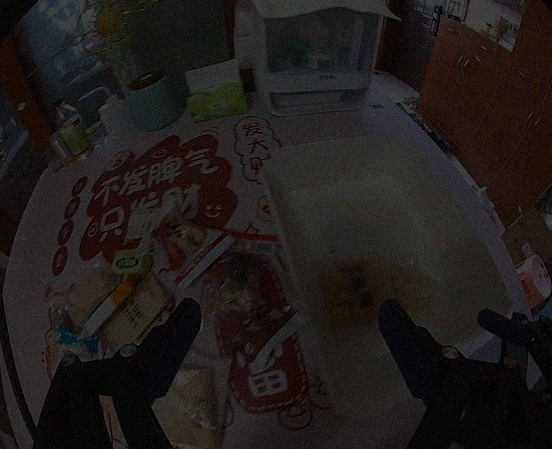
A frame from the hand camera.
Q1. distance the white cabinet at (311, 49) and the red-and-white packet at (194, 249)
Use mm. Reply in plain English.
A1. I'd say 430 mm.

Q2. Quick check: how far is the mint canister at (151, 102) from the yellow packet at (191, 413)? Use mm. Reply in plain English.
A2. Roughly 592 mm in a straight line.

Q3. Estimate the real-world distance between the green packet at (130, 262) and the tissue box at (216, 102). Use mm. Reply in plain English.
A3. 381 mm

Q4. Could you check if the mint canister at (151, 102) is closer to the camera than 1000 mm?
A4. Yep.

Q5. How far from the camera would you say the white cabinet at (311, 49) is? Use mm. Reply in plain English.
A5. The white cabinet at (311, 49) sits about 387 mm away.

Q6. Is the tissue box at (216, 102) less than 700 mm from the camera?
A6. Yep.

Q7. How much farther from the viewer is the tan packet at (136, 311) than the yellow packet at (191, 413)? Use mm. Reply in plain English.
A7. 78 mm, approximately.

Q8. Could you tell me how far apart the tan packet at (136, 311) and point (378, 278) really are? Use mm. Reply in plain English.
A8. 312 mm or so.

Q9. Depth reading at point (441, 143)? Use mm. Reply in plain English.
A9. The depth is 1530 mm.

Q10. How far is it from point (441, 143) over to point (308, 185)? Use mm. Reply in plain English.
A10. They're about 1834 mm apart.

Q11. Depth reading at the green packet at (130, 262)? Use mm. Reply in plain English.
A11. The camera is 305 mm from the green packet at (130, 262).

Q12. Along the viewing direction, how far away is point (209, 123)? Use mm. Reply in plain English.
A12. Approximately 513 mm.

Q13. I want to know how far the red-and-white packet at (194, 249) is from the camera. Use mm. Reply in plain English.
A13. The camera is 294 mm from the red-and-white packet at (194, 249).

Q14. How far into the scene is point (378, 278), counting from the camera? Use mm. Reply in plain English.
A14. 254 mm.

